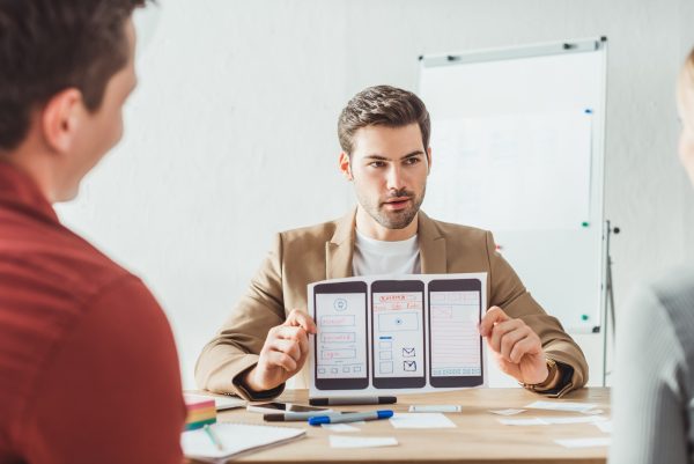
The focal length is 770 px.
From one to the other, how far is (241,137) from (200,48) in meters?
0.49

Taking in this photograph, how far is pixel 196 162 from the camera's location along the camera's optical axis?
146 inches

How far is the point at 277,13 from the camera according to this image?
3674mm

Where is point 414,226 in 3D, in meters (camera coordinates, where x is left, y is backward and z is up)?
(-0.20, -2.27, 0.02)

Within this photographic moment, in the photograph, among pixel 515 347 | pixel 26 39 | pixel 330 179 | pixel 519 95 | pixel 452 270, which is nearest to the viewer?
pixel 26 39

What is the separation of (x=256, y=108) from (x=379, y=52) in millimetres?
647

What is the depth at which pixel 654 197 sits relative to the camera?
3.21 meters

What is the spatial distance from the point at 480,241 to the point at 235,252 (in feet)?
5.64

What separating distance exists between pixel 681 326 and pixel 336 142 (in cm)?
295

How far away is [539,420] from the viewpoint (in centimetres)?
146

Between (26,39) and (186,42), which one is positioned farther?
(186,42)

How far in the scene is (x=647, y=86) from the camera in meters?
3.23

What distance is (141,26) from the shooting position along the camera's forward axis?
1.11 meters

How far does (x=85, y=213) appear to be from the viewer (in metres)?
3.78

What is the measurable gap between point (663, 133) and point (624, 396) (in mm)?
2674

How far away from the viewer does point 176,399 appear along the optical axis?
0.73 metres

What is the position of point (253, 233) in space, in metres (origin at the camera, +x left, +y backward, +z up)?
(0.45, -3.69, -0.01)

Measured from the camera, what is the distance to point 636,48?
3.25 m

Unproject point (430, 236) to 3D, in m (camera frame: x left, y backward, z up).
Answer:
(-0.24, -2.23, -0.01)

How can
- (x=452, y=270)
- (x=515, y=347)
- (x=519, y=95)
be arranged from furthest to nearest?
(x=519, y=95) → (x=452, y=270) → (x=515, y=347)

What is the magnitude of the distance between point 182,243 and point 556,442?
2.74 m

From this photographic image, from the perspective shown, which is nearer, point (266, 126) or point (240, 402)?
point (240, 402)
